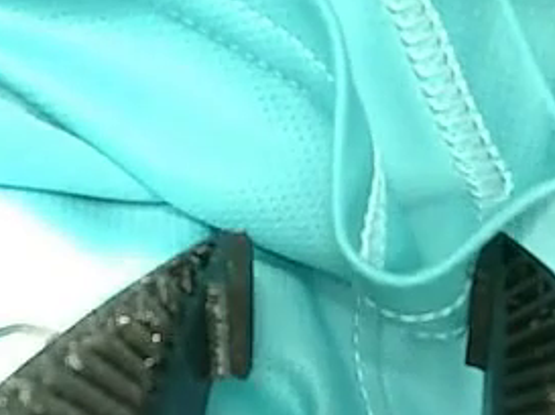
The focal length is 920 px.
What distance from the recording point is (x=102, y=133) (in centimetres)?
14.1

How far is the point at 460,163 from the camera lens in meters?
0.136

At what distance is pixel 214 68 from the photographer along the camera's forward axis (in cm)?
14.0

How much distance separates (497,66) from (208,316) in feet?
0.179

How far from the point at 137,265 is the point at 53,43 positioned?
0.037 m

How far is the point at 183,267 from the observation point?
12.8cm

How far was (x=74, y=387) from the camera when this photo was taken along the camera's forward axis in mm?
102

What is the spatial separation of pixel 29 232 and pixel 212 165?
3.1 centimetres

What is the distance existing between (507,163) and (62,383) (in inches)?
2.78

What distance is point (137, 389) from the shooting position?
0.103 m

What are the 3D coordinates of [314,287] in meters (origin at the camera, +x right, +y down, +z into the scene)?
(0.006, 0.012, 0.146)

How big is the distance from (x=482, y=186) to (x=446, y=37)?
23mm

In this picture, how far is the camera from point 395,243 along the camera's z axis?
142mm

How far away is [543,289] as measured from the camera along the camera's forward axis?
0.394ft

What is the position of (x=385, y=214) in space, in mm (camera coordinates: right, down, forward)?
(16, 1, 141)

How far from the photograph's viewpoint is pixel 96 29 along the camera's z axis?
0.140 metres

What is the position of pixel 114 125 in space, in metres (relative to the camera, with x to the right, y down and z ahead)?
(-0.025, -0.013, 0.141)
